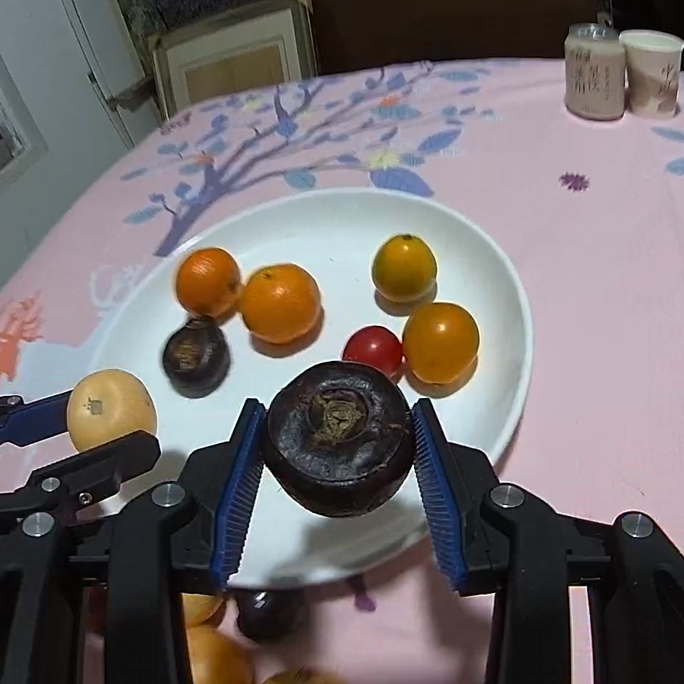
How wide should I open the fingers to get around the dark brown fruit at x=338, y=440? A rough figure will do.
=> 0.04 m.
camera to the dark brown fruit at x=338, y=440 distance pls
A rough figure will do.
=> 0.11 m.
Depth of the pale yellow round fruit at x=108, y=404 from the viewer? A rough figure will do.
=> 0.16 m.
